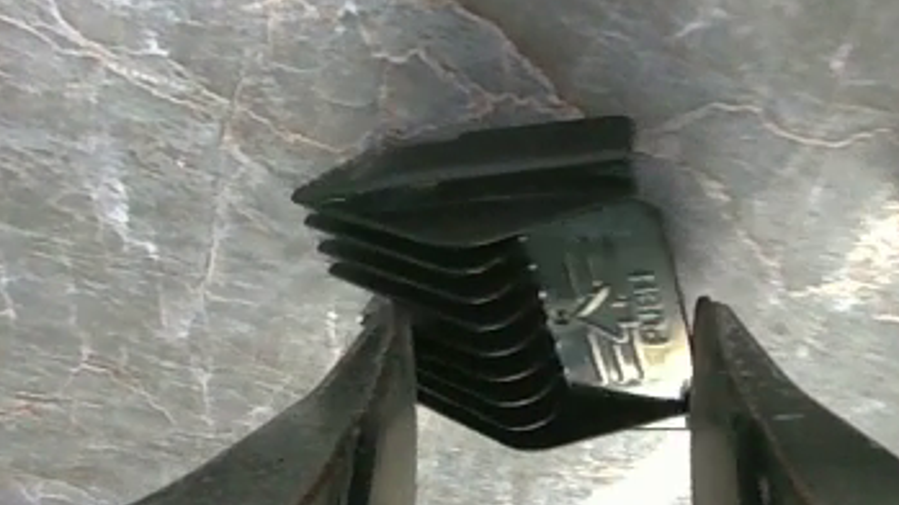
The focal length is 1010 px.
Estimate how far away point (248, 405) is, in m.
0.170
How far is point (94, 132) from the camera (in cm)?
13.9
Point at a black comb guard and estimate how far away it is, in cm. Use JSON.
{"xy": [513, 240], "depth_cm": 13.7}
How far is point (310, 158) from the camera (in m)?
0.143
